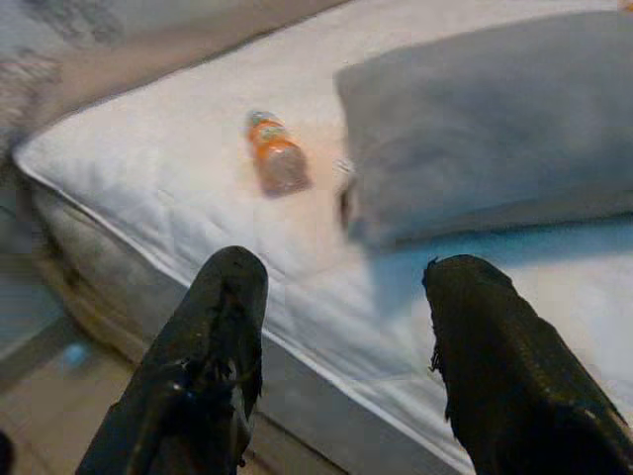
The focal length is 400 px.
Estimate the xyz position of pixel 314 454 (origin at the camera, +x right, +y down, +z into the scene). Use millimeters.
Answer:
(-1, 256, 475)

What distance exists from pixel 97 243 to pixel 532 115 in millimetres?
496

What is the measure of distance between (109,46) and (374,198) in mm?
721

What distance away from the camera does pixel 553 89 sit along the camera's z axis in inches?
11.59

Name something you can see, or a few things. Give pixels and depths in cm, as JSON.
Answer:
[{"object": "pillow", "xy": [494, 118], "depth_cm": 29.1}, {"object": "bottle", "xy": [274, 158], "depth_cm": 44.4}]

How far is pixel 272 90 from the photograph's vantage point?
690 mm

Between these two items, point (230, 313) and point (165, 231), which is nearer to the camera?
point (230, 313)

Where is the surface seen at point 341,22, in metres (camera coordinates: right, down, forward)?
(0.066, -0.529, 1.006)

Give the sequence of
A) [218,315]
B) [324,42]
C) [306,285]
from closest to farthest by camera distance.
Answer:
[218,315] < [306,285] < [324,42]

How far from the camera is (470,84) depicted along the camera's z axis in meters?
0.30

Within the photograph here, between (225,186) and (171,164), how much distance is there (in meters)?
0.09

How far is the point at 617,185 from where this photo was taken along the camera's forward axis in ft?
1.03

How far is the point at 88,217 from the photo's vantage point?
0.52 m

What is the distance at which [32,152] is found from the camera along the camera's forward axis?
0.59 meters

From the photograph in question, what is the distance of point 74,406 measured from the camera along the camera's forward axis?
82.9 cm

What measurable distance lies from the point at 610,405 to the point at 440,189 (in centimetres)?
25.2

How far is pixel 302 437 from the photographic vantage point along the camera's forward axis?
18.25 inches

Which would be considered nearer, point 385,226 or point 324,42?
point 385,226
